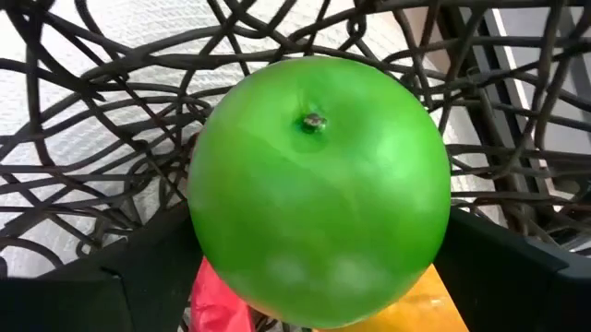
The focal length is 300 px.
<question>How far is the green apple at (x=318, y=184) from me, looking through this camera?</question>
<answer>That's 0.069 metres.</answer>
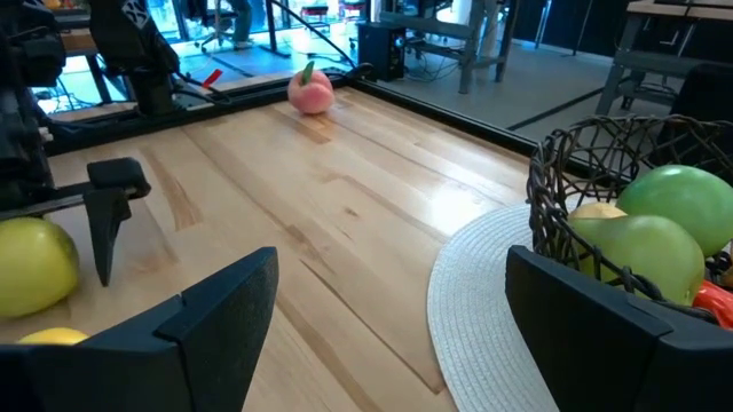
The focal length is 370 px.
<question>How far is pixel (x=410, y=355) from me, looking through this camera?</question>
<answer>That's 0.269 metres.</answer>
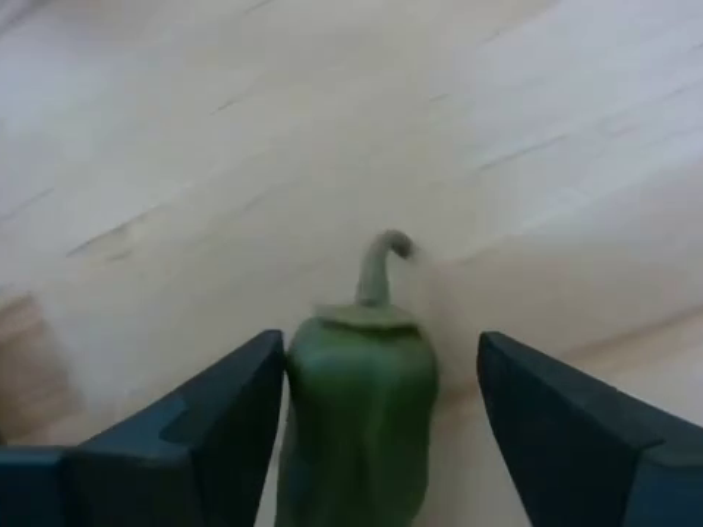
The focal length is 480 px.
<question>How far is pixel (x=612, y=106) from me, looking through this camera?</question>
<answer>That's 0.118 metres.</answer>
